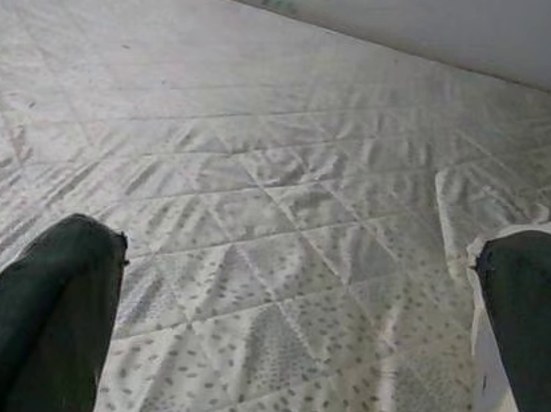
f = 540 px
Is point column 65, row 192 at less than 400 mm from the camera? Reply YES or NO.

NO

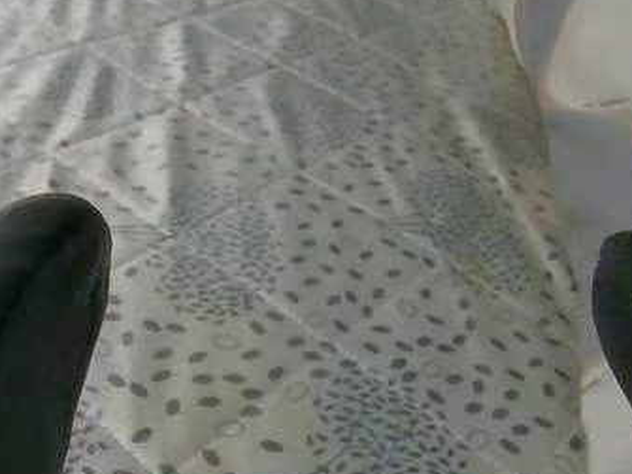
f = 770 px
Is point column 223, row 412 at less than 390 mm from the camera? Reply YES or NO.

YES

